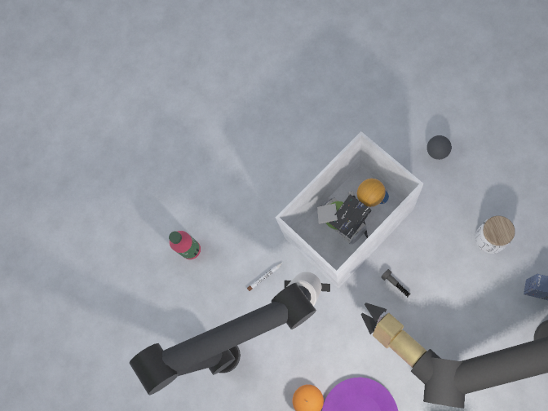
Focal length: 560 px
* **the bottle at (x=184, y=245) depth:** 1.5 meters.
* **the ball at (x=439, y=147) depth:** 1.5 meters.
* **the marker at (x=263, y=277) depth:** 1.5 meters.
* **the spot at (x=360, y=256) depth:** 1.4 meters.
* **the spot at (x=473, y=202) depth:** 1.5 meters.
